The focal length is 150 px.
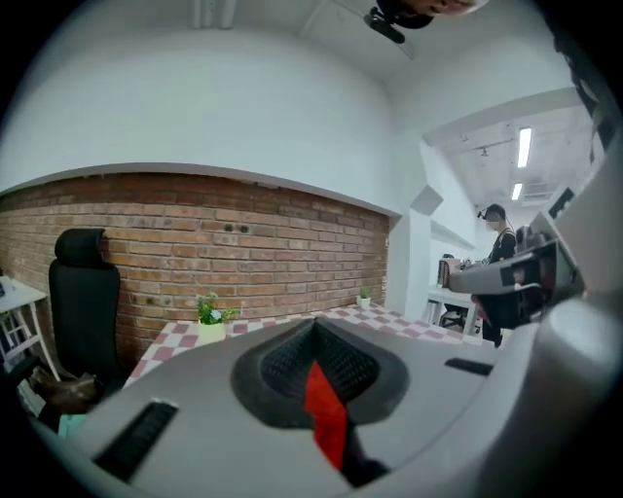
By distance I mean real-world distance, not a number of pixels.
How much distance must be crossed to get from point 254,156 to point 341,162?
1.534 ft

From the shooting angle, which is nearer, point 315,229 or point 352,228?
point 315,229

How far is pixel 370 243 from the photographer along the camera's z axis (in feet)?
3.436

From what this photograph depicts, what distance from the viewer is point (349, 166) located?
781mm

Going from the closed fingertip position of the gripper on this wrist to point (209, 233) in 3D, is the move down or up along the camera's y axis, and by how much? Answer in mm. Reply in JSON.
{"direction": "up", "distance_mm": 120}

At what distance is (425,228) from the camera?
1.102 metres

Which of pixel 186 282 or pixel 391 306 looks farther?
pixel 391 306

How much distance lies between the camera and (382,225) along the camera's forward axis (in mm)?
1114

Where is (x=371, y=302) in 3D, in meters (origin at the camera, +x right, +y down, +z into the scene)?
(0.453, 0.417, 1.063)

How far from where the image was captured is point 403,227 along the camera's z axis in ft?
3.379

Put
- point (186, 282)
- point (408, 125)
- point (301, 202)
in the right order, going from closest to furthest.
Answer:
point (186, 282), point (301, 202), point (408, 125)

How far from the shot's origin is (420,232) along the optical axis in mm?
1049

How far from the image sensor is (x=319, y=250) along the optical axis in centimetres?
84.7

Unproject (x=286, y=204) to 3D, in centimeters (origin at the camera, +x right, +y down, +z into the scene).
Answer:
(-14.0, -23.4, 75.4)

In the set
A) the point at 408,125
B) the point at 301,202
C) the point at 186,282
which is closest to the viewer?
the point at 186,282

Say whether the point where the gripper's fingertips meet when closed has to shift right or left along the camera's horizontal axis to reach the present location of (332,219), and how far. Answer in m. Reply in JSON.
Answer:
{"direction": "right", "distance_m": 0.111}

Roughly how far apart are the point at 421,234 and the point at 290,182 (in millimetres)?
1097

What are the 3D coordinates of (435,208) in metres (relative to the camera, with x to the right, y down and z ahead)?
(1.122, -0.368, 1.093)

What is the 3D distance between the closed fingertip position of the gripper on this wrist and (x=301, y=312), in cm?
75.3

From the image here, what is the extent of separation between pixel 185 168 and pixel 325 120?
78.4cm

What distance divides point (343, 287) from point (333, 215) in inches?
18.37

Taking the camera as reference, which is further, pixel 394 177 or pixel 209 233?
pixel 394 177

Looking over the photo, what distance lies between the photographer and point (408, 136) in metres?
0.915

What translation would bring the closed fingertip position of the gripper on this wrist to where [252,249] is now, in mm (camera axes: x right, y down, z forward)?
(-299, -49, 566)

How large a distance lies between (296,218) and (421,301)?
1.235 meters

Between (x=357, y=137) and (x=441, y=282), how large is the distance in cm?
171.3

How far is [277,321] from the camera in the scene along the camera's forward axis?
26.48 inches
